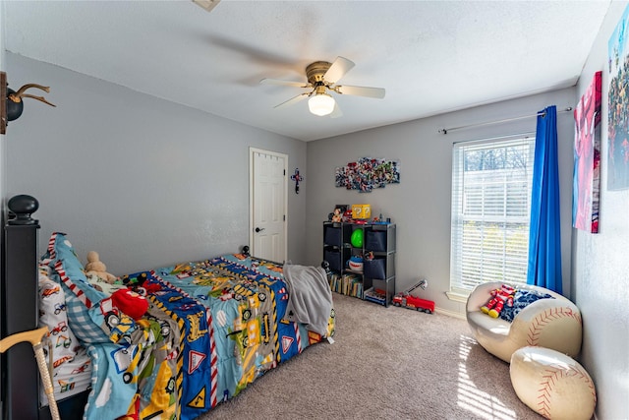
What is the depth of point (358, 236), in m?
3.742
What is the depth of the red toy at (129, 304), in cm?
154.6
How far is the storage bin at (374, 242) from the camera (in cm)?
350.2
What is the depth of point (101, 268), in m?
2.088
